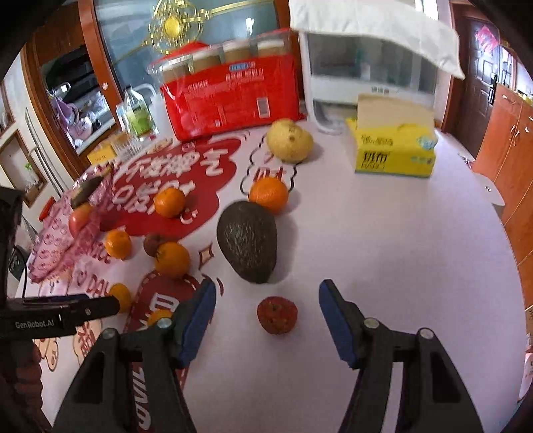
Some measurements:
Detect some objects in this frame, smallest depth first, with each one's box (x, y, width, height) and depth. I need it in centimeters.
- brown round fruit: [257, 296, 41, 38], 14.3 cm
- orange fruit: [147, 309, 26, 18], 15.2 cm
- dark green avocado: [217, 201, 60, 83], 16.7 cm
- orange fruit: [155, 242, 35, 37], 18.4 cm
- brown round fruit: [143, 233, 22, 24], 20.9 cm
- orange fruit: [104, 229, 28, 30], 21.0 cm
- orange fruit: [249, 177, 40, 37], 21.3 cm
- yellow cardboard box: [346, 119, 90, 58], 21.4 cm
- orange fruit: [154, 187, 32, 31], 24.1 cm
- yellow pear: [266, 119, 47, 44], 25.5 cm
- red plastic package: [149, 29, 151, 112], 31.9 cm
- clear plastic bottle: [123, 86, 35, 55], 47.2 cm

